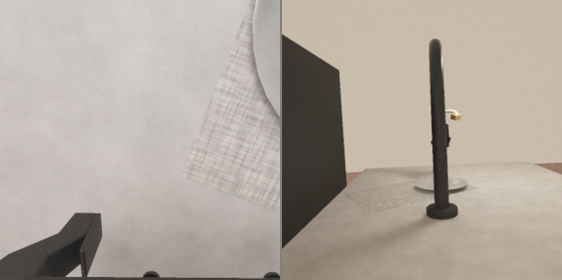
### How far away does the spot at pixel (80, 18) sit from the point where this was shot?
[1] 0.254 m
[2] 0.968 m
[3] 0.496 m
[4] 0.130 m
1

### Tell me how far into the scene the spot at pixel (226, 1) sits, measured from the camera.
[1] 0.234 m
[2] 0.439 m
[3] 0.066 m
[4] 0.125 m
1

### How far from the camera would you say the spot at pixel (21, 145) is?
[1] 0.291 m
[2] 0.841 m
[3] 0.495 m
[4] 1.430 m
1

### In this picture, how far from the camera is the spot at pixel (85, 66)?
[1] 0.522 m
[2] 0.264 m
2

